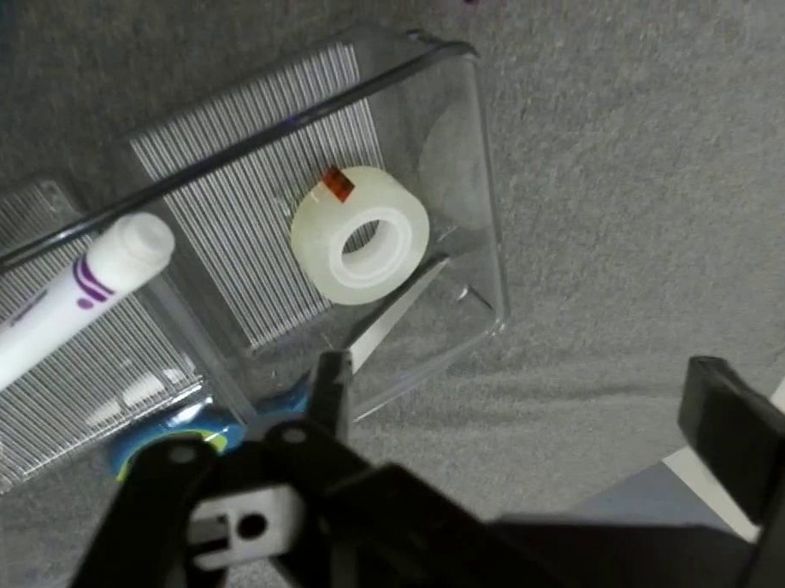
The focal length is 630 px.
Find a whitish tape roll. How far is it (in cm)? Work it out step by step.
Location: (360, 235)
Opposite edges: (310, 282), (405, 188)
Apparent span = sqrt((405 - 310)**2 + (282 - 188)**2) = 134 px
True span ~ 5.6 cm
Depth = focal length * true span / apparent span = 630 * 5.6 / 134 = 26.3 cm
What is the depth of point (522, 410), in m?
0.458
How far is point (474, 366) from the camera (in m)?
0.393
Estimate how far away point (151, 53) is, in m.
0.187
